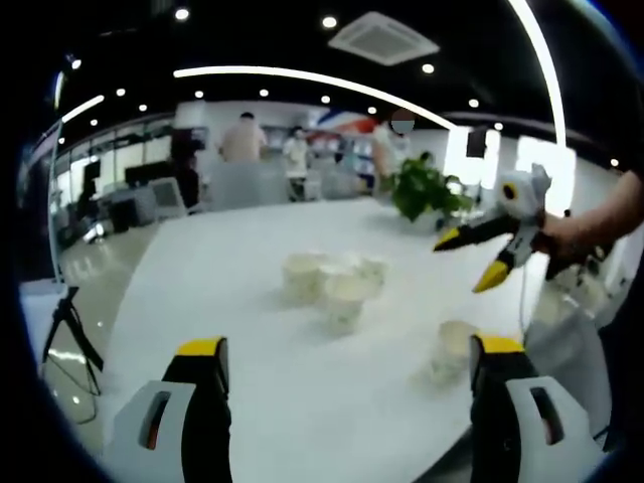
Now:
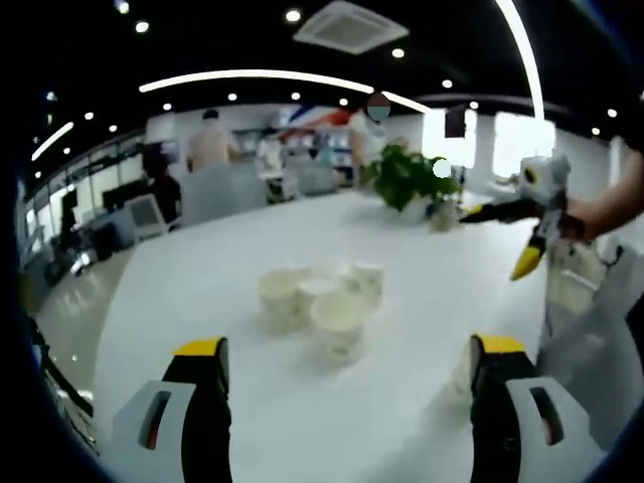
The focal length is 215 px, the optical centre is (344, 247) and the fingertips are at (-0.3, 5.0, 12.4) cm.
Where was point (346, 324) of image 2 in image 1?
[353, 296]
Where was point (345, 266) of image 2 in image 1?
[357, 258]
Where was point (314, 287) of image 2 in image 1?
[330, 269]
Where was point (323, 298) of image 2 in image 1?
[336, 277]
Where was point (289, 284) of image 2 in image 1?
[310, 264]
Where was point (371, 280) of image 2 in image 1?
[376, 271]
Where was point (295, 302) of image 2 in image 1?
[313, 278]
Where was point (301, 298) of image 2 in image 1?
[319, 275]
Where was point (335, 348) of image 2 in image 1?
[341, 318]
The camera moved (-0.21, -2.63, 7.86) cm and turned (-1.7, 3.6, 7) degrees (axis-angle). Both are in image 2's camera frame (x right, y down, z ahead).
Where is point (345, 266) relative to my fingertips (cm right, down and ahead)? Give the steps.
Match in image 1: (357, 258)
Lens distortion: small
Corrected for the turn = (357, 258) rotated by (1.7, -3.6, -7) degrees = (344, 251)
Parallax in y = 251 - 266 = -15 px
Pixels from centre = 251 - 247 = 4 px
Depth = (focal length * move down - pixels from centre * move ahead) / parallax = (215 * (-2.63) - 4 * 7.86) / (-15) = (-565.45 - 31.44) / (-15) = -596.89 / (-15) = 39.8 cm
Right of the camera = (x - centre x) * depth / focal length = (345 - 344) * 39.8 / 215 = 0.2 cm
Down from the camera = (y - centre y) * depth / focal length = (266 - 247) * 39.8 / 215 = 3.5 cm
Offset = (right, down, depth) - fingertips = (0.2, 3.5, 39.8) - (-0.3, 5.0, 12.4) = (0.5, -1.5, 27.4) cm
Between the fingers? no
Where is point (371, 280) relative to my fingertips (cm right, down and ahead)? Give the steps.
Match in image 1: (376, 271)
Lens distortion: small
Corrected for the turn = (376, 271) rotated by (1.7, -3.6, -7) degrees = (365, 261)
Parallax in y = 261 - 280 = -19 px
Pixels from centre = 261 - 247 = 14 px
Depth = (focal length * move down - pixels from centre * move ahead) / parallax = (215 * (-2.63) - 14 * 7.86) / (-19) = (-565.45 - 110.04) / (-19) = -675.49 / (-19) = 35.6 cm
Right of the camera ≈ 4.6 cm
Down from the camera ≈ 5.5 cm
Offset = (right, down, depth) - fingertips = (4.6, 5.5, 35.6) - (-0.3, 5.0, 12.4) = (4.9, 0.5, 23.2) cm
Between the fingers? no
